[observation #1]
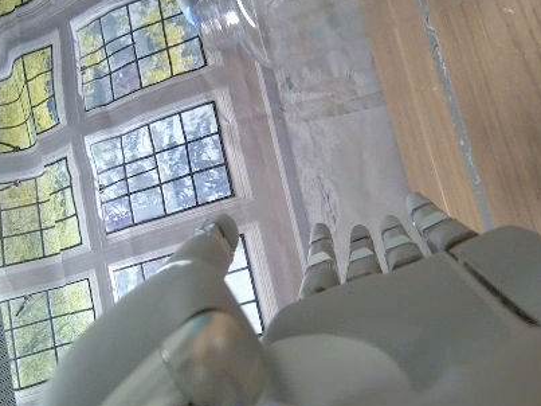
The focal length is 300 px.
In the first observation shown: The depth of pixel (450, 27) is 203 mm.
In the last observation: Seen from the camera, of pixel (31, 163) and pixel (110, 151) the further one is pixel (31, 163).
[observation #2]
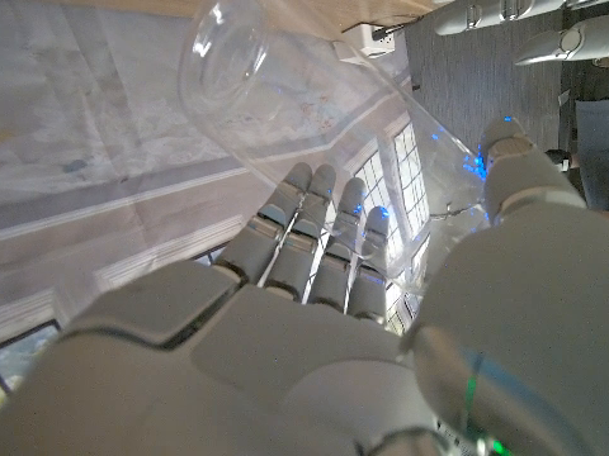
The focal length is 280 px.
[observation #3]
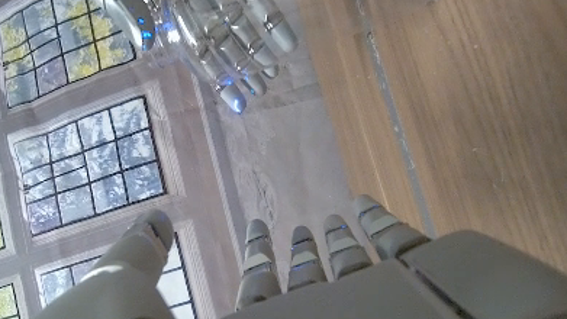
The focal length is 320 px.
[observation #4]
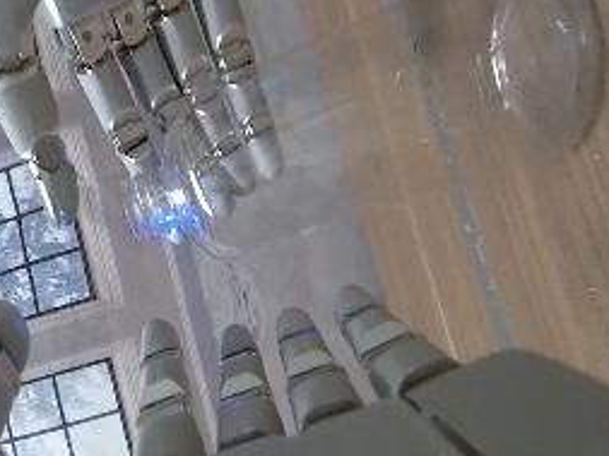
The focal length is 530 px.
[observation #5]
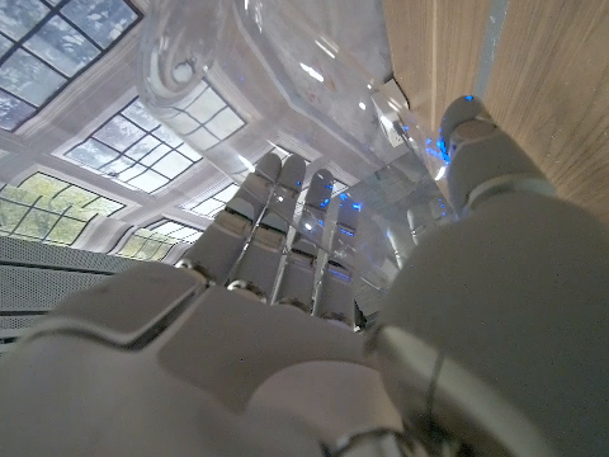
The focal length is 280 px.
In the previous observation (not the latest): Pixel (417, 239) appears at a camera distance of 438 mm.
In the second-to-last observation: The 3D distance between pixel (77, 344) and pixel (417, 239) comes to 356 mm.
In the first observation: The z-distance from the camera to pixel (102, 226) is 625 mm.
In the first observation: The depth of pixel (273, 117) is 535 mm.
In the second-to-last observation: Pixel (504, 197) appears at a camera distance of 294 mm.
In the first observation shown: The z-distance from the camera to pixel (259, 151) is 535 mm.
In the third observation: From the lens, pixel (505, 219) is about 182 mm away.
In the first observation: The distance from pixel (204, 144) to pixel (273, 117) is 132 mm.
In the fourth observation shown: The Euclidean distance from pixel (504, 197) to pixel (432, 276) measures 143 mm.
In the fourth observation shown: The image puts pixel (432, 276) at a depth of 429 mm.
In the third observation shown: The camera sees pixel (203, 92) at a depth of 564 mm.
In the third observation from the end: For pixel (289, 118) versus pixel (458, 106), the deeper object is pixel (289, 118).
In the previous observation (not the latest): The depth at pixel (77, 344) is 540 mm.
